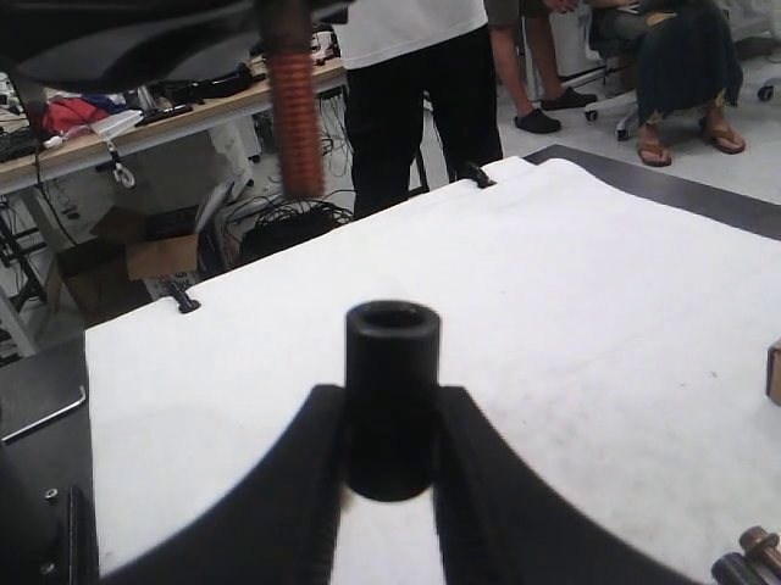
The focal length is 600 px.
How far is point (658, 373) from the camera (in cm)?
43.2
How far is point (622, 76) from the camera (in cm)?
309.4
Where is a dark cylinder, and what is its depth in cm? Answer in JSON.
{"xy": [392, 384], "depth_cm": 10.6}
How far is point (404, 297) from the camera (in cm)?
59.6
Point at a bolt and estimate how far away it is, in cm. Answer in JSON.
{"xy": [760, 542], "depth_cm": 29.7}
